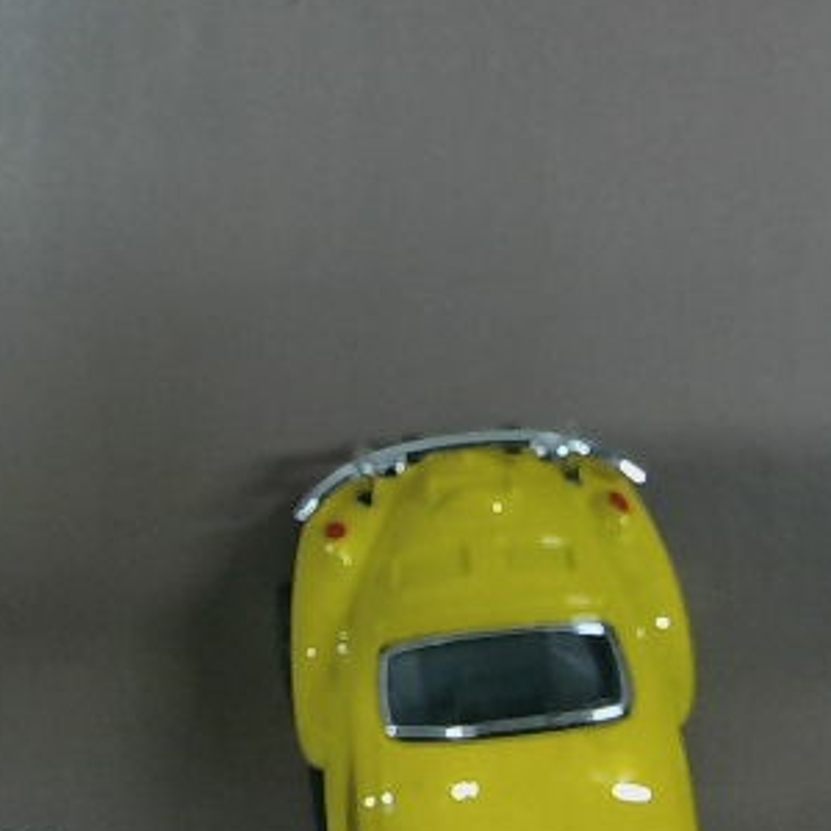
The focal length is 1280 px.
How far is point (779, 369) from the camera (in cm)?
16.5
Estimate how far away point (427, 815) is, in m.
0.136
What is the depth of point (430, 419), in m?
0.166
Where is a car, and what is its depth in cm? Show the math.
Location: (486, 624)
Edge pixels: (311, 765), (681, 744)
Size in pixels = √((681 - 311)² + (765 - 744)²) = 371 px
Physical size ≈ 4.1 cm
Distance from the camera = focal length × physical size / size in pixels = 1280 × 4.1 / 371 = 14.1 cm
